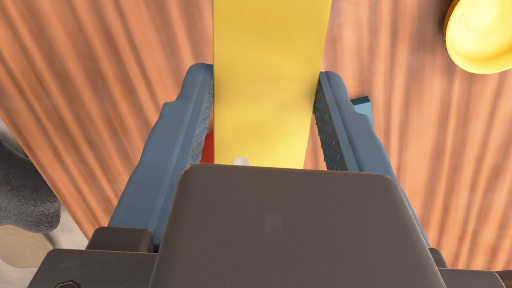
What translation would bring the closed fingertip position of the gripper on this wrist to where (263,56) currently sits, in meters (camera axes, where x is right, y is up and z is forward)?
(-0.001, 0.008, -0.018)

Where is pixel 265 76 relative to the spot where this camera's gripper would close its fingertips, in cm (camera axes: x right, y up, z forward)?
(0.0, 0.1, -1.3)

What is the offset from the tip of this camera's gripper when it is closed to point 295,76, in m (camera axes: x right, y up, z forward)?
(0.013, 0.001, -0.013)

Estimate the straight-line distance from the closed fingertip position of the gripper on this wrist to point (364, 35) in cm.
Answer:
32.1

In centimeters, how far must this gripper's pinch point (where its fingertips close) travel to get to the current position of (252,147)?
3.1

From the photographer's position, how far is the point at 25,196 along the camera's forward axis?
1475 mm

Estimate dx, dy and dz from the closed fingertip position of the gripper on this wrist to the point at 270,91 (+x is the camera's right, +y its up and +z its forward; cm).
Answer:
(0.2, -0.5, -0.9)

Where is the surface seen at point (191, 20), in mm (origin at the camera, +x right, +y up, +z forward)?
(-78, 149, 435)

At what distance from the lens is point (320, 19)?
0.457ft

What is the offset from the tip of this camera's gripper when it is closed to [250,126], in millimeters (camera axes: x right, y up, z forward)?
(-6, -19, 1)

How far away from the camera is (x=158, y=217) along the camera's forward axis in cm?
8.5

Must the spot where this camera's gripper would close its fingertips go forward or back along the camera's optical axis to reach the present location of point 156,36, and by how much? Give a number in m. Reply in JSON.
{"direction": "forward", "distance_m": 0.281}

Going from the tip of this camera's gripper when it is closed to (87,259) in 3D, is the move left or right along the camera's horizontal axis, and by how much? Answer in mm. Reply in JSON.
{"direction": "left", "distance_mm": 33}

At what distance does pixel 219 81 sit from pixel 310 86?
1.54 inches

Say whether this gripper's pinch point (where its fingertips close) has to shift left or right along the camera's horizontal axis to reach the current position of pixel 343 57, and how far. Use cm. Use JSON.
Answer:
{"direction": "right", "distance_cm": 10.7}

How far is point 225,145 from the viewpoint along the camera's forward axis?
6.84 inches

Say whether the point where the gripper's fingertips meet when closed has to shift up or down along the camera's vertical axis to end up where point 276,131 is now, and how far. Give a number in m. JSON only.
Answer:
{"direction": "down", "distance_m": 0.022}

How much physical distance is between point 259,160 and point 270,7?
0.240 feet

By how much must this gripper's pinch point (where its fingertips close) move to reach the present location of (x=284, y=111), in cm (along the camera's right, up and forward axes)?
(0.9, -1.3, -0.4)

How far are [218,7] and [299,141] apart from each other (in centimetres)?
7.1
